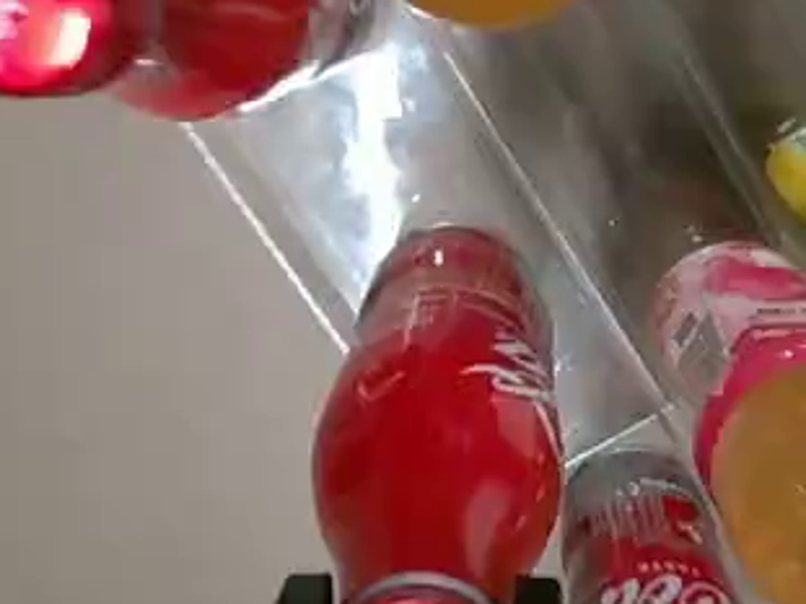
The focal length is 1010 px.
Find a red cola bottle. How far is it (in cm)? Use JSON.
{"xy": [436, 444], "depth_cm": 18.0}
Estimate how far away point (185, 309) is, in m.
0.50
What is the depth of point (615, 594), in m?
0.27
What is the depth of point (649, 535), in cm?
29.1
